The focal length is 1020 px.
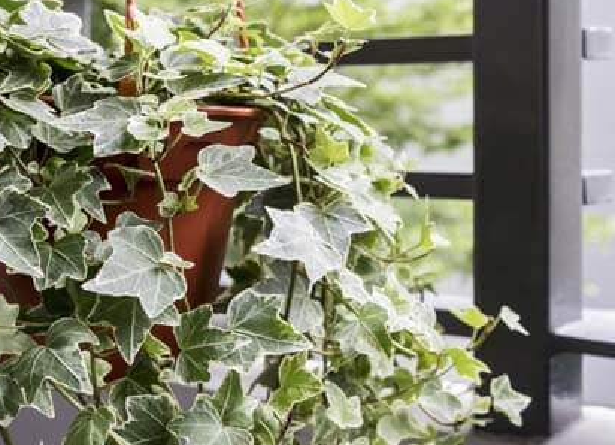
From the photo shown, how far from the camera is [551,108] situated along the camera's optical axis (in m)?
0.88

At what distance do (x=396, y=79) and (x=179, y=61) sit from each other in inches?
224

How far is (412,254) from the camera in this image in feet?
2.44

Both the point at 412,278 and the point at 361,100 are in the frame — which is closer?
the point at 412,278

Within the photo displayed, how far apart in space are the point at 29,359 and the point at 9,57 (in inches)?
7.3

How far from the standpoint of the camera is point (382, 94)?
5.99 m

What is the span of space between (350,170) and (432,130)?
5471mm

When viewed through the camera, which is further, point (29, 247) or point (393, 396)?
point (393, 396)

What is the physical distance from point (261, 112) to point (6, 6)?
0.17 m

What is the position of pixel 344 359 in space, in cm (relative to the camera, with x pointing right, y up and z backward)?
(2, -9, -69)

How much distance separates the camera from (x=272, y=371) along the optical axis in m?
0.78

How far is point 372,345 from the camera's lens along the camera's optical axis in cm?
66

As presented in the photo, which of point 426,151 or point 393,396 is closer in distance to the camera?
point 393,396

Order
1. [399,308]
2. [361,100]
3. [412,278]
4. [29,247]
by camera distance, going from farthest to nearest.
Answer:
[361,100] > [412,278] > [399,308] > [29,247]

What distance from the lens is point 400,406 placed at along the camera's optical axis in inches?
29.9

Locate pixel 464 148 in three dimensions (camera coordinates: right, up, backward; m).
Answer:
(1.00, 0.47, -6.41)

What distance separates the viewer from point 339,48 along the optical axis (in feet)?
2.01

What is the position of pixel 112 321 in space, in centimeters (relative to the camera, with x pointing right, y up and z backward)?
(-11, -6, -59)

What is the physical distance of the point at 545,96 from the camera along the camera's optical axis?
871 mm

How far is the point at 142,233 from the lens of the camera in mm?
568

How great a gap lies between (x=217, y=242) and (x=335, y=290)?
86 millimetres

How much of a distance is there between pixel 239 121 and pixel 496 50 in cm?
33

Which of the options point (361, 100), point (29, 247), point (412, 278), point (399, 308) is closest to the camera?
point (29, 247)
